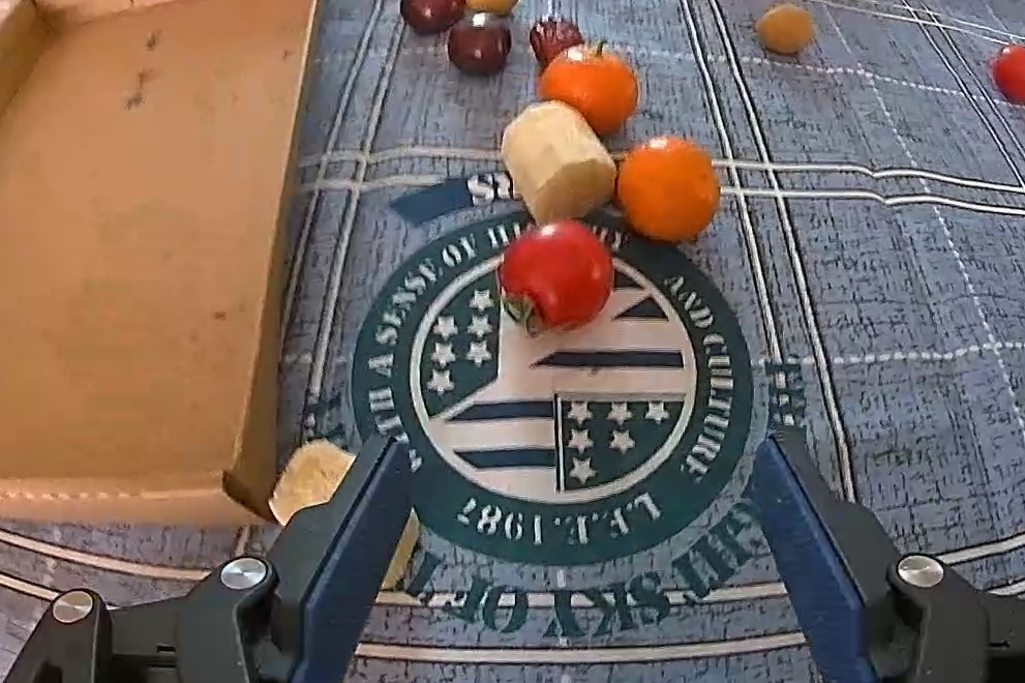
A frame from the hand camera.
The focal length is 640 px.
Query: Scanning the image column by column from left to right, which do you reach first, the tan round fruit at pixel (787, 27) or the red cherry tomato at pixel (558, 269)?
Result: the red cherry tomato
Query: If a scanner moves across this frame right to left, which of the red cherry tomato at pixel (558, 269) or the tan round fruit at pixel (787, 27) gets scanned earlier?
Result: the tan round fruit
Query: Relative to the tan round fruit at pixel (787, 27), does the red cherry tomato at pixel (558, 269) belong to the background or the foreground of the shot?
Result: the foreground
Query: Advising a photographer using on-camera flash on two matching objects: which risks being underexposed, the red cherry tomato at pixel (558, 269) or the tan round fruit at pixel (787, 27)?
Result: the tan round fruit
